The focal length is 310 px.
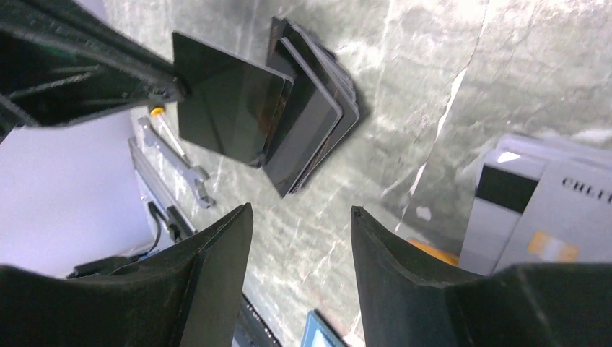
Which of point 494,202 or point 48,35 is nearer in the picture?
point 494,202

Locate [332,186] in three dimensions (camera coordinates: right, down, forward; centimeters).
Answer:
(1.2, 0.9, 18.1)

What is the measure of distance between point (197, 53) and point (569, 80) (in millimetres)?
143

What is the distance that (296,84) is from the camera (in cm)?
15.9

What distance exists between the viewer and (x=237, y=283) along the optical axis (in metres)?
0.119

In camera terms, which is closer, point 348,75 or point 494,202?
point 494,202

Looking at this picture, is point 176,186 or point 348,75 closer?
point 348,75

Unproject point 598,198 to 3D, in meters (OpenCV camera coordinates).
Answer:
(0.074, 0.007, 0.080)

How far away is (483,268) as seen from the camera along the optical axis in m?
0.112

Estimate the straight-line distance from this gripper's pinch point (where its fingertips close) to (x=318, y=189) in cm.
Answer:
4.4

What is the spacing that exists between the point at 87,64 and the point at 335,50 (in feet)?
0.383

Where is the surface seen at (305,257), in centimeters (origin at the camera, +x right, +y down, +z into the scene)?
(-0.4, 6.3, 23.1)

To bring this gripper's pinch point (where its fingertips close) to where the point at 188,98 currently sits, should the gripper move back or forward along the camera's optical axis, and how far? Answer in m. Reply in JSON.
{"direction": "forward", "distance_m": 0.020}

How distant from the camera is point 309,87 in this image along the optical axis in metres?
0.153

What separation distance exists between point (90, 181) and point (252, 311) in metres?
0.446

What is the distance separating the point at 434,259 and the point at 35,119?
0.658 ft

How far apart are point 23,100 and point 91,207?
0.566 metres

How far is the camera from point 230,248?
0.108m

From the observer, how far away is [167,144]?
0.411 metres

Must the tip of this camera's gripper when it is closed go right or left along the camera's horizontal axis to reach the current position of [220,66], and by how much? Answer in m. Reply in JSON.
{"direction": "left", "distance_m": 0.038}

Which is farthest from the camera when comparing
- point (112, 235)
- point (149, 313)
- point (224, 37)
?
point (112, 235)

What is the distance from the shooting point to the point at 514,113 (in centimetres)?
9.9

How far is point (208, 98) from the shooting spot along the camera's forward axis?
0.167 meters

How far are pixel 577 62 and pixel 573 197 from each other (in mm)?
37

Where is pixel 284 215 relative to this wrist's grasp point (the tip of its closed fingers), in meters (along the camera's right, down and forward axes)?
(-0.014, 0.013, 0.085)

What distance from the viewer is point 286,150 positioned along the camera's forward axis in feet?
0.609

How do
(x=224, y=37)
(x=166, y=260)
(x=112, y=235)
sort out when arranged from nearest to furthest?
(x=166, y=260)
(x=224, y=37)
(x=112, y=235)
